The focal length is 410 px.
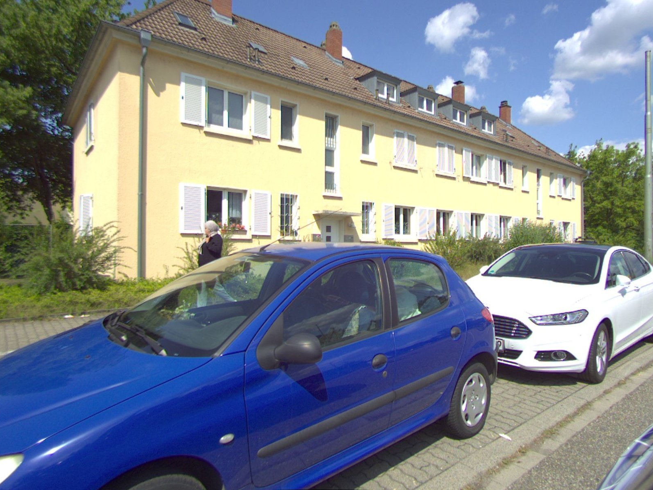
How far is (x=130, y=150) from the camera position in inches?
399

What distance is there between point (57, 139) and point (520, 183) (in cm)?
2331

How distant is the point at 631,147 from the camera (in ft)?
98.4

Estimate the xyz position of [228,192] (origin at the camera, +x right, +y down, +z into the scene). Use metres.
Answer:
(-2.92, -1.51, 12.01)

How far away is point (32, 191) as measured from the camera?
73.6 ft

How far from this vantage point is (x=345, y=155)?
1456 centimetres

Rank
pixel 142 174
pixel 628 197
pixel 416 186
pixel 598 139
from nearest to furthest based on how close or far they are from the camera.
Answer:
pixel 142 174, pixel 416 186, pixel 628 197, pixel 598 139

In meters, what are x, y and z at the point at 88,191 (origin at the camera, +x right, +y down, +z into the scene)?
(-8.05, -1.74, 13.58)

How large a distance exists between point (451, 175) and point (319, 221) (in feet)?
25.6

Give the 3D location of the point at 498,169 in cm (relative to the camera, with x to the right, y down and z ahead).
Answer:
(880, -372, 2084)

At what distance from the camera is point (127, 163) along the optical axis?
33.2 feet

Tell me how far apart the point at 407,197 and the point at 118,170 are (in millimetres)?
10756

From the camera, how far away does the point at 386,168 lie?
52.1ft

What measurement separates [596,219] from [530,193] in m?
13.0

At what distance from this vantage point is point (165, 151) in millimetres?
10666

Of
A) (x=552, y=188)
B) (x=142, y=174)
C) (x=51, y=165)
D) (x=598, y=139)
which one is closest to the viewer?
(x=142, y=174)

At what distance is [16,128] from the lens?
15659 mm

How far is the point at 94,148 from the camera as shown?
1263 centimetres

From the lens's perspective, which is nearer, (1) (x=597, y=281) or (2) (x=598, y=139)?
(1) (x=597, y=281)

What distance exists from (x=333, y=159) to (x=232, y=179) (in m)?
4.18

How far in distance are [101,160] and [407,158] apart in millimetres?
11068

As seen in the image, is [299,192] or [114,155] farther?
[299,192]
